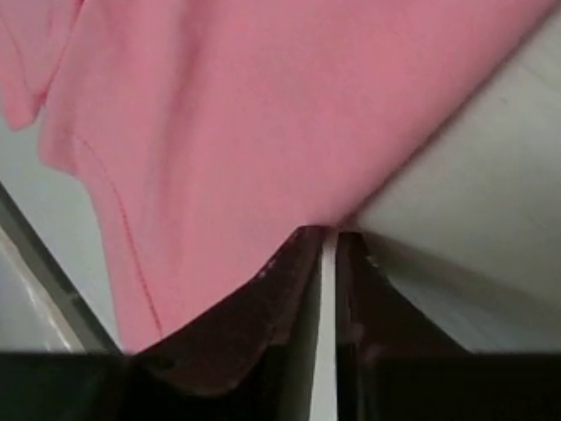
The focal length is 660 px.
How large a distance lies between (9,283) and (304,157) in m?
0.297

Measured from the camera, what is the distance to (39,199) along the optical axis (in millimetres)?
323

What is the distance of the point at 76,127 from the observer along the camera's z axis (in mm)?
232

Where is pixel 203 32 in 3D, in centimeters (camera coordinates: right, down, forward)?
(-1.9, -4.4, 16.5)

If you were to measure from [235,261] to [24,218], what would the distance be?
210 millimetres

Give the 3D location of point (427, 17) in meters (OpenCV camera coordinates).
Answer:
(0.025, -0.033, 0.111)

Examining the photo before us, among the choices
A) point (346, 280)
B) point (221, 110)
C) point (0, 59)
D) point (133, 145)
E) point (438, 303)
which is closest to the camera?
point (346, 280)

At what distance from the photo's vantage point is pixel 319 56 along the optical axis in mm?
136

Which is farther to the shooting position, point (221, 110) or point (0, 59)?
point (0, 59)

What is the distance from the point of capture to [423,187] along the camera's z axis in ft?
0.427

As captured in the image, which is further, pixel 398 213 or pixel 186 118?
pixel 186 118

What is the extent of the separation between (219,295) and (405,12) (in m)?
0.112

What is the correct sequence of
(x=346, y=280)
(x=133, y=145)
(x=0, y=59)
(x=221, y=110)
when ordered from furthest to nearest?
(x=0, y=59)
(x=133, y=145)
(x=221, y=110)
(x=346, y=280)

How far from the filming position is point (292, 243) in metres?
0.138

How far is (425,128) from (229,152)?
66mm

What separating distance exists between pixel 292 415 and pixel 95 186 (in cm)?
14.9

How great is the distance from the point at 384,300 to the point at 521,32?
0.048m

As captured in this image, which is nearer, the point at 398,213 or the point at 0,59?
the point at 398,213

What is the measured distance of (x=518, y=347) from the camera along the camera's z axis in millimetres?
125

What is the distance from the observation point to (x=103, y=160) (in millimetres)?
230

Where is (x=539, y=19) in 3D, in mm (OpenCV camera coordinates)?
(41, -30, 98)

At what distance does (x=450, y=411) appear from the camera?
33 millimetres

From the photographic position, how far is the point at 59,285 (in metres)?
0.345
